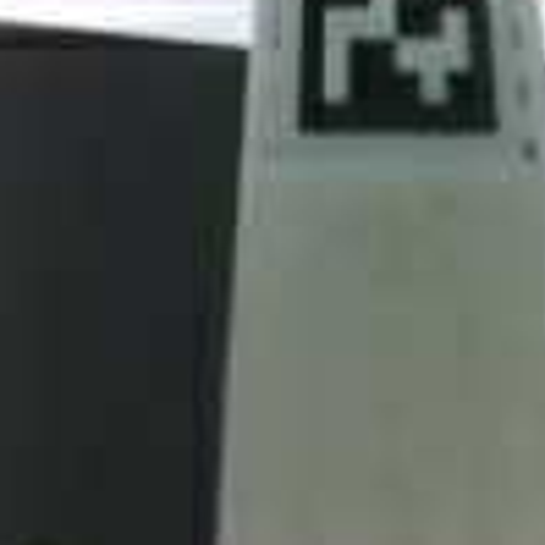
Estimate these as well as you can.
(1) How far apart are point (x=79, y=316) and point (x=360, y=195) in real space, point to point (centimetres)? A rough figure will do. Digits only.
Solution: 19
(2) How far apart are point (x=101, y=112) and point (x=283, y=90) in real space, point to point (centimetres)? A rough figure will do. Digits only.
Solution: 14
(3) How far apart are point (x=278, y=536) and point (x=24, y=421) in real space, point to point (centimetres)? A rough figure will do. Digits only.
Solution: 23
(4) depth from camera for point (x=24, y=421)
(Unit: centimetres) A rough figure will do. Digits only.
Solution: 29
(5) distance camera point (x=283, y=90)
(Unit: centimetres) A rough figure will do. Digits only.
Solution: 9
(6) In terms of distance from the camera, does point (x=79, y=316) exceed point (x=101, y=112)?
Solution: yes
